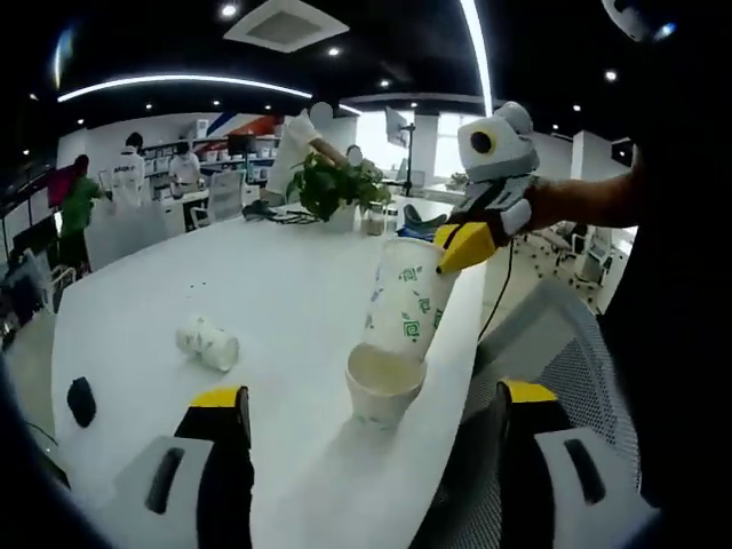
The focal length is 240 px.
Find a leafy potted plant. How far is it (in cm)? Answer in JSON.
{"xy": [332, 189], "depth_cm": 80.3}
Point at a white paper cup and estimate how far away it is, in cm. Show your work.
Position in the image: (410, 296)
Endpoints: (392, 352), (426, 242)
Apparent size = √((426 − 392)² + (352 − 242)²) = 115 px
Actual size ≈ 8.3 cm
Depth = focal length × actual size / apparent size = 240 × 8.3 / 115 = 17.3 cm
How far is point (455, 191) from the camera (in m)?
3.660
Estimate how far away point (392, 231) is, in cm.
98.8
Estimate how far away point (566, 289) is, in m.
0.251
